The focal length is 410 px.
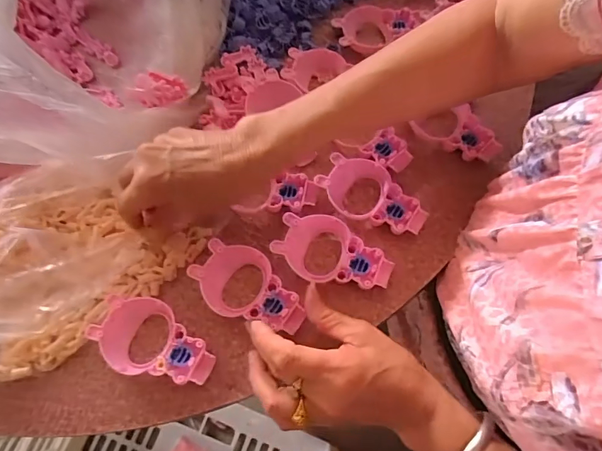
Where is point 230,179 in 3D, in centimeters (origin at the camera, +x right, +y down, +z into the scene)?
(-5.4, -3.5, 31.5)

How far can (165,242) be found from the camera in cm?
37.9

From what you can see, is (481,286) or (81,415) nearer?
(481,286)

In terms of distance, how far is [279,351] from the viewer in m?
0.276

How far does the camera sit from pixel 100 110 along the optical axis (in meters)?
0.351

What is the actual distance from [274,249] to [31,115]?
0.218 metres

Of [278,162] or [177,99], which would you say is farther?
[177,99]

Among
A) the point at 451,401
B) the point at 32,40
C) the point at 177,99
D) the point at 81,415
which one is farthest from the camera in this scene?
the point at 32,40

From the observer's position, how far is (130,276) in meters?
0.366

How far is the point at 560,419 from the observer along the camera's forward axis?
20.8 centimetres

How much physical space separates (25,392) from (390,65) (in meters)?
0.395

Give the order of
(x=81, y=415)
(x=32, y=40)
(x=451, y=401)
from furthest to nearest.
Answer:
(x=32, y=40) > (x=81, y=415) > (x=451, y=401)

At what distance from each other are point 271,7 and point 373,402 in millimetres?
424

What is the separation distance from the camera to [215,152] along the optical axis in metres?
0.311

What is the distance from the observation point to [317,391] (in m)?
0.282

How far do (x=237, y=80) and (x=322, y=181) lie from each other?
156mm

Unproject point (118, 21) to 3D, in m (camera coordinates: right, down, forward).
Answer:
(-0.209, -0.233, 0.469)

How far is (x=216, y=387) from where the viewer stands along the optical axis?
337mm

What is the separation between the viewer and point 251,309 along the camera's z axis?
35.1 centimetres

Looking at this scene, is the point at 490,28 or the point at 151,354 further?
the point at 151,354

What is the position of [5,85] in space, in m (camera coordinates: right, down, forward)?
(-0.224, -0.107, 0.313)

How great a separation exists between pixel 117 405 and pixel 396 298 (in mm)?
248

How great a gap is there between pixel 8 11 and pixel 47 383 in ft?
1.074
